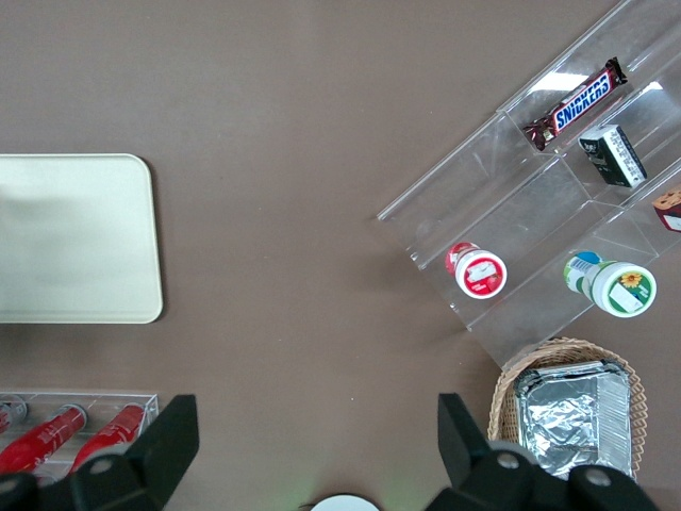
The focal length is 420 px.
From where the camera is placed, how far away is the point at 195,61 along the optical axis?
1.895 ft

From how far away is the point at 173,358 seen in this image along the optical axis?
672mm

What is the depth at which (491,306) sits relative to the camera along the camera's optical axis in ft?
2.001

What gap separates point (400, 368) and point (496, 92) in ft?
1.396

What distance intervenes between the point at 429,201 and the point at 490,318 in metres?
0.193

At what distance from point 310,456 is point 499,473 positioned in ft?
2.215

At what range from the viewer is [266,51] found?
570 millimetres

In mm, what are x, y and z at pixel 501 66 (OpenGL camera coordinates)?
(206, 248, -566)

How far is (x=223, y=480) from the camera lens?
71.6cm

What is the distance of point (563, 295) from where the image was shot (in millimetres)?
576

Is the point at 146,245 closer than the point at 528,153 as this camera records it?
No

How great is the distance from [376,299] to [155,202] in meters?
0.354

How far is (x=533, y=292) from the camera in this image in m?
0.598

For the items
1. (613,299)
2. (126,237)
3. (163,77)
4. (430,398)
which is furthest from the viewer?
(430,398)

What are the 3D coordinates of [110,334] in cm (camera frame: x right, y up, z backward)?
(-37.2, -13.0, -66.7)

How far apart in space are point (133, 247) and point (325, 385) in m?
0.361

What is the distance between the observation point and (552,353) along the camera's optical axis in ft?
1.938

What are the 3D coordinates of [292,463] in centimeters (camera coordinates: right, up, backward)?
(-9.1, -35.1, -70.3)

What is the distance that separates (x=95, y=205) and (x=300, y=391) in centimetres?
41.7

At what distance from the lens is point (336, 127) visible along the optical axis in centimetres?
58.9

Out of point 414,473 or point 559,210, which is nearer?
point 559,210

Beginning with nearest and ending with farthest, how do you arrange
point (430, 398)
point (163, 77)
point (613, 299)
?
point (613, 299) < point (163, 77) < point (430, 398)

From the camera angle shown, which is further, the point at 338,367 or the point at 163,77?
the point at 338,367
